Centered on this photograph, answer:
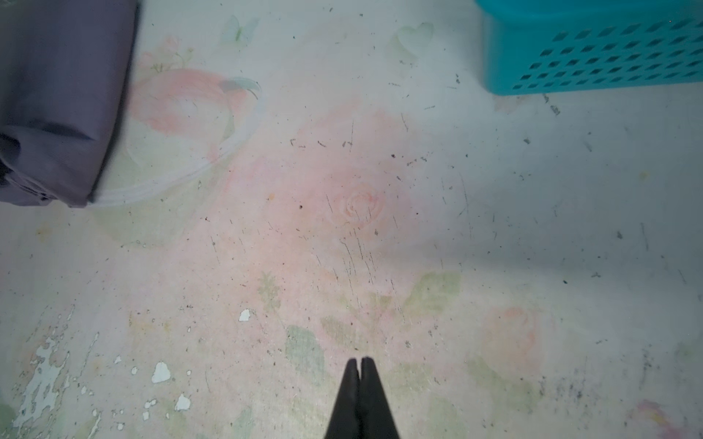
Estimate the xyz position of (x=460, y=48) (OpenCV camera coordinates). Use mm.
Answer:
(94, -150, 223)

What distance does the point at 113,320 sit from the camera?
25.7cm

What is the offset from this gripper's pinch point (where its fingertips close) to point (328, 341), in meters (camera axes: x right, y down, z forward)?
(-0.022, 0.041, 0.114)

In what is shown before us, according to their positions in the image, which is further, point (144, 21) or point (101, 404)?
point (144, 21)

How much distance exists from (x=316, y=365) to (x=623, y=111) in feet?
1.006

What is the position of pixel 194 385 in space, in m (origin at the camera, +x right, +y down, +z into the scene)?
(-0.149, 0.137, 0.228)

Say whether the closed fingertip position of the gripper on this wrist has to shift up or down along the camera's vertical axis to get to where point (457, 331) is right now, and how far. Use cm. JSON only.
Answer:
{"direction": "down", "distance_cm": 2.5}

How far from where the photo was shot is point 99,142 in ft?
0.898

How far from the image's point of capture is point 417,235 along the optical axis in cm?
20.7

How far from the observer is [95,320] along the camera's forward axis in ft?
0.858

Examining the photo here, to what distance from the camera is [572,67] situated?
0.166 metres

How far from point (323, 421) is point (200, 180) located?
0.244 m

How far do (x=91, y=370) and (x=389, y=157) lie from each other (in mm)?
361

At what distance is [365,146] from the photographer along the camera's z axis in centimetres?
22.7

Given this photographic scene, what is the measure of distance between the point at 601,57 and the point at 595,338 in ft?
0.574

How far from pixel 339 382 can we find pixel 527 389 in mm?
139

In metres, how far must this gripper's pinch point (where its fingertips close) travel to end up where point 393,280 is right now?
0.116

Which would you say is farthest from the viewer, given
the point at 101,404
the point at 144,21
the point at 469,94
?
the point at 144,21

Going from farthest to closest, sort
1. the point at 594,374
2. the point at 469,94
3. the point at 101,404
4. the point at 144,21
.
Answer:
the point at 144,21 > the point at 101,404 > the point at 469,94 > the point at 594,374

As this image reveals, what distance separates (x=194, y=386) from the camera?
0.746 feet

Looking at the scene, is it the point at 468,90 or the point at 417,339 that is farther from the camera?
the point at 468,90

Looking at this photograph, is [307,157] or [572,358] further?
[307,157]

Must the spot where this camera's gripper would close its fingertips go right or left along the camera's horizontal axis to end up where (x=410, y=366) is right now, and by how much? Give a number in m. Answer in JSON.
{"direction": "right", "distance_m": 0.044}

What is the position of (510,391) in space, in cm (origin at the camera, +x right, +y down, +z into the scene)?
(11.2, 11.2, 17.8)

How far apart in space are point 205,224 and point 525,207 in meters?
0.290

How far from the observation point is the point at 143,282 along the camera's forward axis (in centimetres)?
25.6

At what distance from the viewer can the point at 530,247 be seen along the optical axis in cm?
18.9
